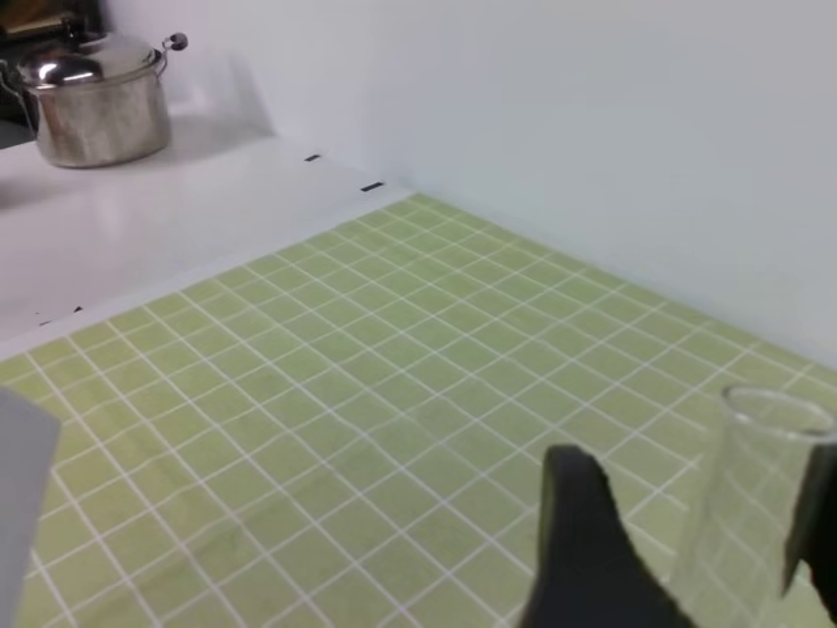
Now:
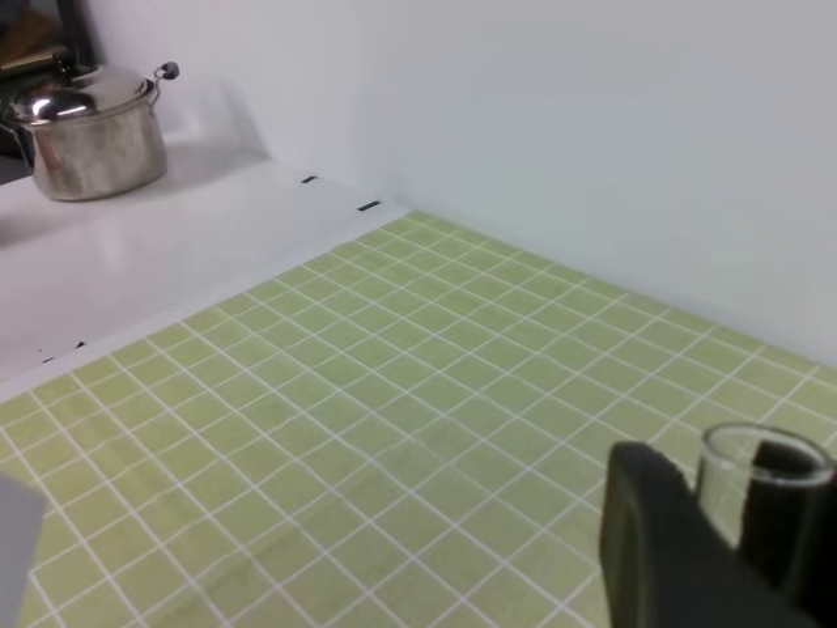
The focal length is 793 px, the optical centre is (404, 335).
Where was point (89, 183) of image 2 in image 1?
[92, 151]
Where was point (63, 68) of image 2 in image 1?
[71, 34]
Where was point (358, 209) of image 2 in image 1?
[362, 190]
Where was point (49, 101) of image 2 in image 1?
[55, 66]
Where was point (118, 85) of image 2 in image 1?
[125, 53]
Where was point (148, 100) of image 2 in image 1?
[155, 69]
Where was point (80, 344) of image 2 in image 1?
[77, 309]
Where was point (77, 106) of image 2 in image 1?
[84, 72]
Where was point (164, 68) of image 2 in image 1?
[172, 39]
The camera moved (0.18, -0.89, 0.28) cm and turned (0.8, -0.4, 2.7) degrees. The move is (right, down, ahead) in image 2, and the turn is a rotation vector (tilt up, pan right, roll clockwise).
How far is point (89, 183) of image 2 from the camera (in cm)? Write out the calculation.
Match in image 1: (92, 151)
Lens distortion: small
Corrected for the turn = (92, 151) rotated by (-0.8, 0.4, -2.7) degrees = (91, 178)
Shift in y = 178 − 183 = -5 px, too small to triangulate
Depth by eye ≈ 114.9 cm
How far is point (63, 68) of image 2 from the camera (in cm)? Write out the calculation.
Match in image 1: (71, 34)
Lens distortion: small
Corrected for the turn = (71, 34) rotated by (-0.8, 0.4, -2.7) degrees = (66, 63)
Shift in y = 63 − 68 = -5 px, too small to triangulate
Depth by eye ≈ 119.7 cm
